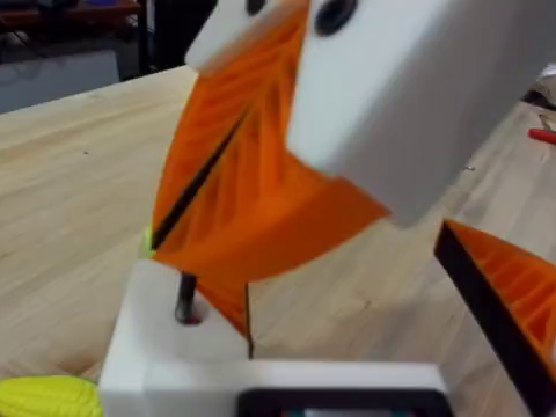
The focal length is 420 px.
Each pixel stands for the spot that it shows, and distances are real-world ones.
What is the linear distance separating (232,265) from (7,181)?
0.437m

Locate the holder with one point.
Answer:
(151, 359)

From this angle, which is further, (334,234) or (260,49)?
(260,49)

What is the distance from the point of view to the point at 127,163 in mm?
505

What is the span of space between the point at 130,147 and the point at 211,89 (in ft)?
1.377

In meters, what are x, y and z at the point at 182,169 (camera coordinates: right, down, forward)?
(-0.033, -0.014, 0.145)

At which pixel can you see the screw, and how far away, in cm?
[188,300], 13.0 cm

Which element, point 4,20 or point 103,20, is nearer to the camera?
point 4,20

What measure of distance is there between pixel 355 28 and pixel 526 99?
0.961 meters

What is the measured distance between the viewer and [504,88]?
9.4 cm

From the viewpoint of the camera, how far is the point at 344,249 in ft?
1.452

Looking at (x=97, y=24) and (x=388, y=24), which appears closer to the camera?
(x=388, y=24)

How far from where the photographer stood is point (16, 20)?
47.97 inches

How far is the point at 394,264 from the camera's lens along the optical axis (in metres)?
0.437

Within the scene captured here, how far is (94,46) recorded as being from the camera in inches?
61.11

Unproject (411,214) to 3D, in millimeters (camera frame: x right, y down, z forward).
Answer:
(32, 2, 106)

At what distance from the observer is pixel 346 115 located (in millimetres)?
85

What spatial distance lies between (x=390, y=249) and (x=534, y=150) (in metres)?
0.415

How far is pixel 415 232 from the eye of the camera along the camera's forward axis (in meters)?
0.485
